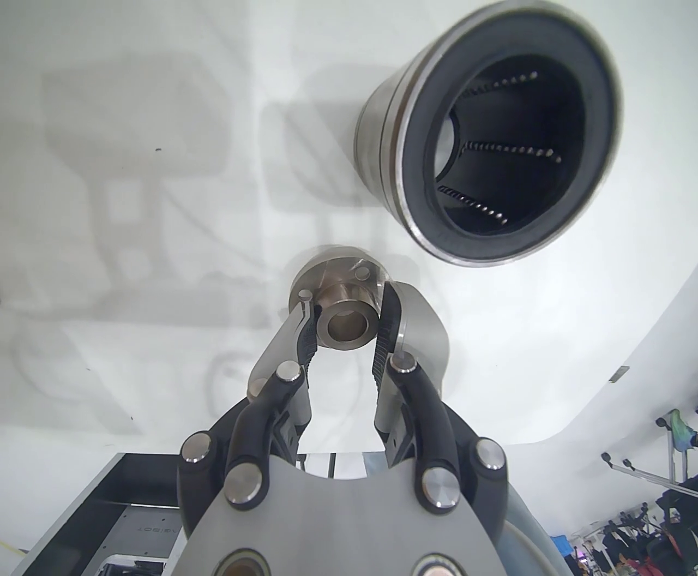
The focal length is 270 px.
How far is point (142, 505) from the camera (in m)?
0.484
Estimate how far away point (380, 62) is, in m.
0.097
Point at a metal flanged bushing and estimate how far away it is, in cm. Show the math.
Position in the image: (345, 281)
Edges: (327, 347), (345, 247)
Size in the image = sqrt((345 - 327)**2 + (347 - 247)**2) = 102 px
True size ~ 5.1 cm
Depth = focal length * true size / size in the image = 270 * 5.1 / 102 = 13.5 cm
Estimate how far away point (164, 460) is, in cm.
48.8
